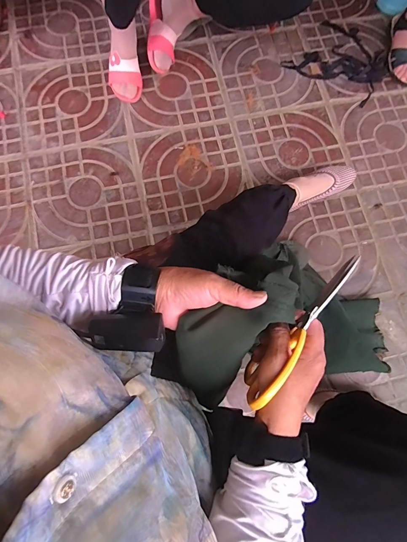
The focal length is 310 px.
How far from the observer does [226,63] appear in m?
1.02

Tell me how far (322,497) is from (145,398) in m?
0.21

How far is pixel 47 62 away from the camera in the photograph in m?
1.01

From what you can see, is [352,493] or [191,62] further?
[191,62]

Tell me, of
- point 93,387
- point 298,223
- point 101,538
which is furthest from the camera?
point 298,223

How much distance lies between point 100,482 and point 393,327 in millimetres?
874

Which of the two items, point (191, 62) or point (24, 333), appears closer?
point (24, 333)

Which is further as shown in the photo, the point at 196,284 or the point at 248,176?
the point at 248,176

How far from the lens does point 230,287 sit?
309mm

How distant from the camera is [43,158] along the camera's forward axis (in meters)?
0.93

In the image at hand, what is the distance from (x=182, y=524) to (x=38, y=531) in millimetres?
80

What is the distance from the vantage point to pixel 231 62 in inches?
40.12

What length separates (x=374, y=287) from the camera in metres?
0.85

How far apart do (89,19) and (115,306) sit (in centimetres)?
117.9

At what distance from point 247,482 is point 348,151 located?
96.6 cm

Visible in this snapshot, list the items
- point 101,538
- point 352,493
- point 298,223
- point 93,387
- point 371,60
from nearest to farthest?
point 101,538, point 93,387, point 352,493, point 298,223, point 371,60

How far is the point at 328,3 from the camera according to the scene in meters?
1.06

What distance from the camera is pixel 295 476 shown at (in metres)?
0.28

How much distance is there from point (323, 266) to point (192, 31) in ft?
2.94

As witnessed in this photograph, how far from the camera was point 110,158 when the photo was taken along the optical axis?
3.075 feet

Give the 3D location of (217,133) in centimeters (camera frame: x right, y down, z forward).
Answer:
(4.3, -43.5, 96.4)

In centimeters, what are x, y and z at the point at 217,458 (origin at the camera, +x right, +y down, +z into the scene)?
(1.5, 20.5, 33.4)

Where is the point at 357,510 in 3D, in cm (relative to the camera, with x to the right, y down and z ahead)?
(14.6, 22.8, 29.1)
